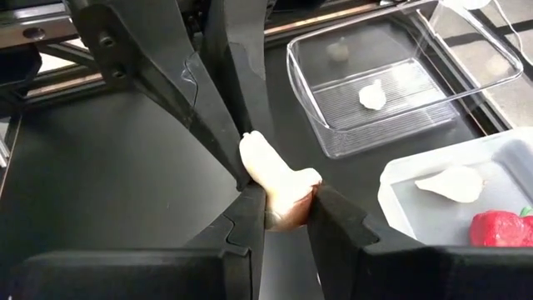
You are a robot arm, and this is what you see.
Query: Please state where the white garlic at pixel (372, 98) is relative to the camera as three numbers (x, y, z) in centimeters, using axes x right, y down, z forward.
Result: 16.5, -7.8, 41.4
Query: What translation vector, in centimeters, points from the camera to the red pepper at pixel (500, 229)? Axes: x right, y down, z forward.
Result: 23.2, 7.8, 26.4
